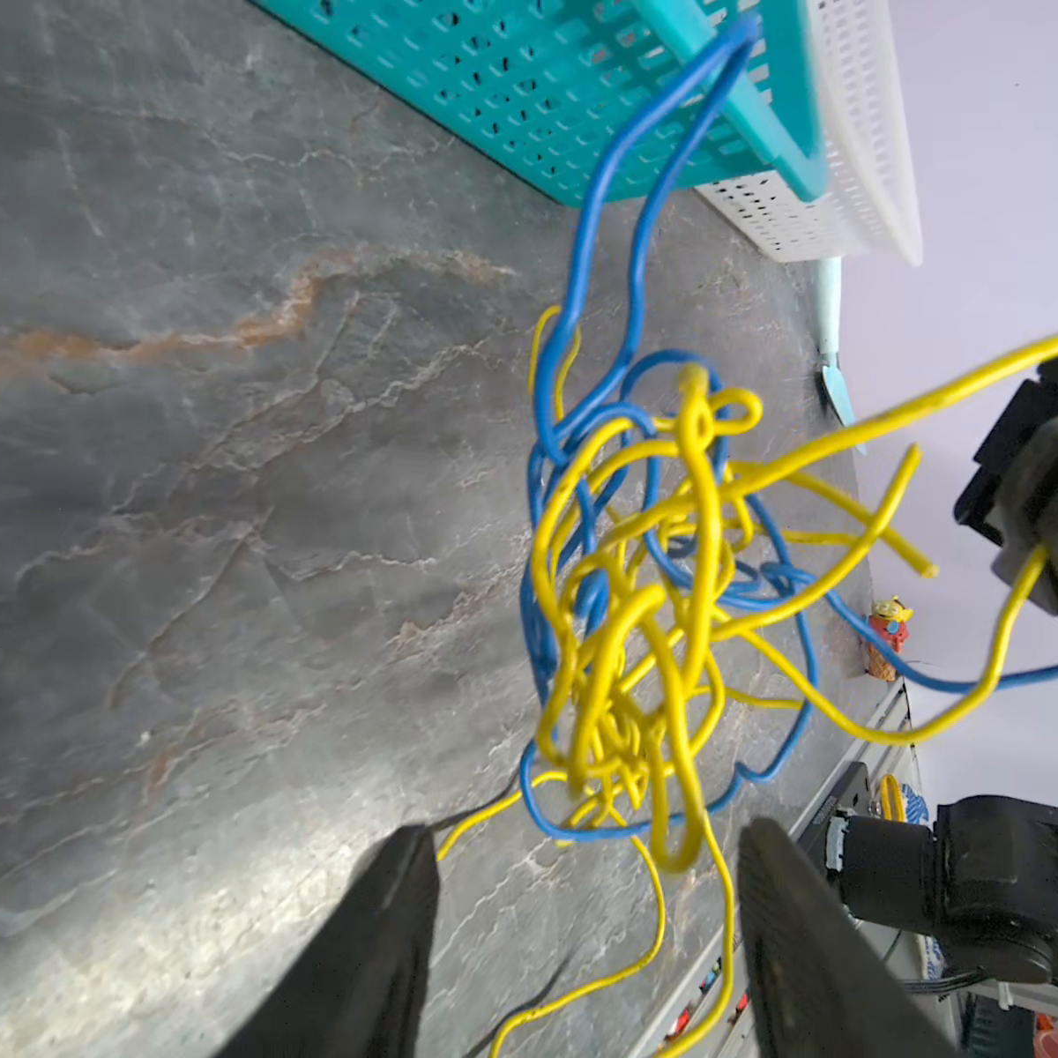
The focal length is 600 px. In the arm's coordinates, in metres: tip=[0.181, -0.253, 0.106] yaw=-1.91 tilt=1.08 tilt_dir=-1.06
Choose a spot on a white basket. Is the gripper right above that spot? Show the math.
White basket: at (862, 218)
Going straight down, the gripper lands at: (282, 800)
Error right in the picture: about 0.289 m
Error up in the picture: about 0.297 m
Picture right, in the arm's axes = (cos(yaw), sin(yaw)) = (cos(-1.91), sin(-1.91)) = (-0.333, -0.943)
Picture up, in the arm's axes = (-sin(yaw), cos(yaw)) = (0.943, -0.333)
Move = error right * picture right + error up * picture up = 0.289 * (-0.333, -0.943) + 0.297 * (0.943, -0.333) = (0.184, -0.371) m
New position = tip + move = (0.181, -0.253) + (0.184, -0.371) = (0.365, -0.624) m
Length of the move = sqrt(0.184^2 + (-0.371)^2) = 0.414 m
Lined up (within 0.02 m)? 0.414 >= 0.02, so no
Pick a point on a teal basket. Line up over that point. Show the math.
Teal basket: at (527, 75)
Going straight down, the gripper lands at: (282, 800)
Error right in the picture: about 0.025 m
Error up in the picture: about 0.197 m
Picture right, in the arm's axes = (cos(yaw), sin(yaw)) = (cos(-1.91), sin(-1.91)) = (-0.333, -0.943)
Picture up, in the arm's axes = (-sin(yaw), cos(yaw)) = (0.943, -0.333)
Move = error right * picture right + error up * picture up = 0.025 * (-0.333, -0.943) + 0.197 * (0.943, -0.333) = (0.177, -0.089) m
New position = tip + move = (0.181, -0.253) + (0.177, -0.089) = (0.358, -0.342) m
Length of the move = sqrt(0.177^2 + (-0.089)^2) = 0.198 m
Lined up already (within 0.02 m)? 0.198 >= 0.02, so no
